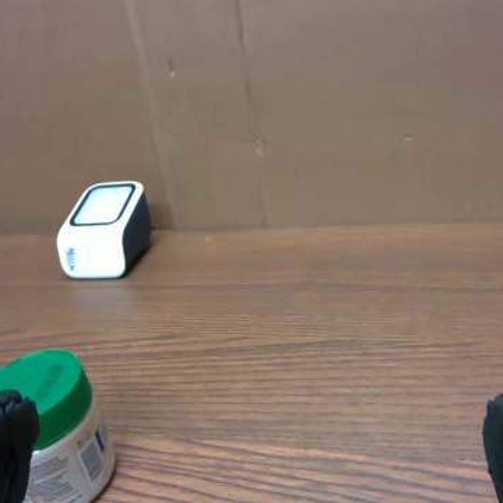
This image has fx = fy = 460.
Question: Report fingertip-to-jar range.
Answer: around 0.223 meters

